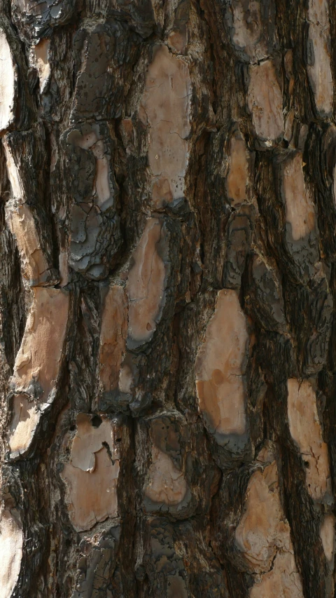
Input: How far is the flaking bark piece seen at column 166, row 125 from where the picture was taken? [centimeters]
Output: It's 78.0 centimeters away.
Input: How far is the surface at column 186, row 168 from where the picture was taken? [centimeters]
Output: It's 78.5 centimeters away.
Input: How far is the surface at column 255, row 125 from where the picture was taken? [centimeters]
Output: It's 80.9 centimeters away.
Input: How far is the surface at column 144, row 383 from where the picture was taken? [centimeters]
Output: It's 78.8 centimeters away.
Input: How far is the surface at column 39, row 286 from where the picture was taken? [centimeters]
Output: It's 80.8 centimeters away.
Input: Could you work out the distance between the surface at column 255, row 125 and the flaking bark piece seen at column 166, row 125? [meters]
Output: It's about 0.082 meters.
